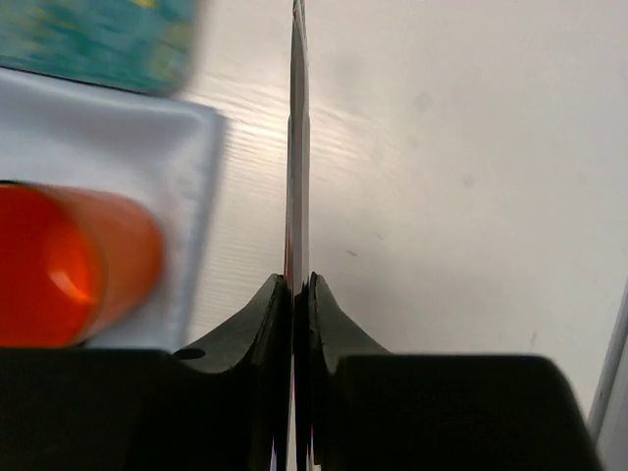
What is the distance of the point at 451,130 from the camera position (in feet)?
0.86

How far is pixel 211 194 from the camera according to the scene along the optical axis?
26.4 cm

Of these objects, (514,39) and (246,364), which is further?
(514,39)

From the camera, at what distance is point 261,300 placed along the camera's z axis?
0.12m

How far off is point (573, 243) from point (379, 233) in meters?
0.14

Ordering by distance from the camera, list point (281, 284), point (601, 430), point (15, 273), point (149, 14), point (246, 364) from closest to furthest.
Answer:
point (246, 364) < point (281, 284) < point (15, 273) < point (149, 14) < point (601, 430)

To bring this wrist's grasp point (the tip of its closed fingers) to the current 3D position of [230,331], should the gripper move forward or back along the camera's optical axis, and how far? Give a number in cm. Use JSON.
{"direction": "back", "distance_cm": 5.9}

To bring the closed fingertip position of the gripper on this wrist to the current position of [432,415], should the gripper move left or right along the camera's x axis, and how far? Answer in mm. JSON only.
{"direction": "right", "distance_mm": 16}

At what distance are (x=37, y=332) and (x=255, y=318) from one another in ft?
0.57

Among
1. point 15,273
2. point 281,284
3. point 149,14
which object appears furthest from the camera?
point 149,14

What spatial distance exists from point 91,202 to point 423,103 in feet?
0.70

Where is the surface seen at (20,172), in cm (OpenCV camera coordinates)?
(-20.4, -4.8, 26.3)

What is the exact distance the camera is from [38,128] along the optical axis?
0.26 metres

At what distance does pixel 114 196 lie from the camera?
0.806ft

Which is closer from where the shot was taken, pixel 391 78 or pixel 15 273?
pixel 15 273

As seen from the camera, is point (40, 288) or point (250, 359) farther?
point (40, 288)

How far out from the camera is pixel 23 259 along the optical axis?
8.83 inches

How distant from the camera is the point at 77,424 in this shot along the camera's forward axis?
30mm

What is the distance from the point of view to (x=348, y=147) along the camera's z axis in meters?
0.26

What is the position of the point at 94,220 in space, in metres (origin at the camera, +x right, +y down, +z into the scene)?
(-0.110, -0.011, 0.191)

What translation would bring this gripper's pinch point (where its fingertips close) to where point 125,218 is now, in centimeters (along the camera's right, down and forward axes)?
(-10.4, -3.0, 7.4)

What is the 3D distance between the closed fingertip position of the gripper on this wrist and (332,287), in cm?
12.5

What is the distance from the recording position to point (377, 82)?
0.849 ft

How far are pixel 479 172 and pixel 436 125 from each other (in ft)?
0.14

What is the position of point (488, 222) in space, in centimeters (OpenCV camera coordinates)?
(12.1, -1.3, 26.7)

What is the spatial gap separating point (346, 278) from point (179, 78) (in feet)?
0.58

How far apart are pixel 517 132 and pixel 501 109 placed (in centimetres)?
1.9
